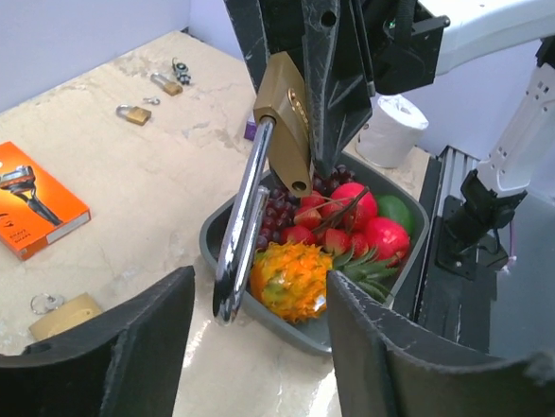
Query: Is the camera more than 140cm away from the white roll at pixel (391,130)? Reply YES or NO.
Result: NO
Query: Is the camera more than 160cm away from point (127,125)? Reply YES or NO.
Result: NO
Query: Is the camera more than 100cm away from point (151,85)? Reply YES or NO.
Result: NO
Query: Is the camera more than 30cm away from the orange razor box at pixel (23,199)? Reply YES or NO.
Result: YES
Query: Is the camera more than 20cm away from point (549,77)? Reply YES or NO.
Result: YES
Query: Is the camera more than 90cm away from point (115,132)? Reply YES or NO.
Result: NO
